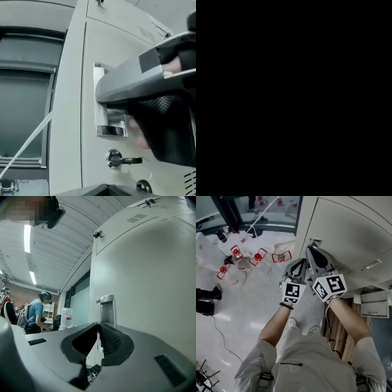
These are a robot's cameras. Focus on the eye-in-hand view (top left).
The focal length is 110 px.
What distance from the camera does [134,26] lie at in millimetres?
347

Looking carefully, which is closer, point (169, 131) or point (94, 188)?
point (94, 188)

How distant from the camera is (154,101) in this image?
0.416 feet

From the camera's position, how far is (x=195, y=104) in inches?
4.14

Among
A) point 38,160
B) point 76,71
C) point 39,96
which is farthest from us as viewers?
point 39,96

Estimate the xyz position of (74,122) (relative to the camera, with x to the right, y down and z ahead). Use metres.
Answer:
(-0.025, 0.026, 0.118)

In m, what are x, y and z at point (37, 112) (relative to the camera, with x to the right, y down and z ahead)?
(-0.480, 0.095, 0.856)

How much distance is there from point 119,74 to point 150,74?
0.103 feet

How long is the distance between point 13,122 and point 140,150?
95.1 centimetres

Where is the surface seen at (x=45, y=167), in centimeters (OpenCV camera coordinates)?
(-34.4, 42.2, 60.1)

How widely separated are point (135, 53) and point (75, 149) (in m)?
0.234

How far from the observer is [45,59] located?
4.042 feet

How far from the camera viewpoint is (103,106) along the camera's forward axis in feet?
0.484

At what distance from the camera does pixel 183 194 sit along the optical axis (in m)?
0.115

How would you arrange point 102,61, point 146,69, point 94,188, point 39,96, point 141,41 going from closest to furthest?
point 94,188 → point 146,69 → point 102,61 → point 141,41 → point 39,96

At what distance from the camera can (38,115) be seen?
2.776 ft

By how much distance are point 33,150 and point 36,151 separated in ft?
0.075

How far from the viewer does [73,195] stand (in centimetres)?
5.4

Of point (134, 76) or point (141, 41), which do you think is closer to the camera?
point (134, 76)

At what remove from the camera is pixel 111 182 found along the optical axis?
3.84 inches

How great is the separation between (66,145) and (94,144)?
31 mm

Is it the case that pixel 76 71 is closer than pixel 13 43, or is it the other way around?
pixel 76 71

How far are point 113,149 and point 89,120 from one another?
4.2cm
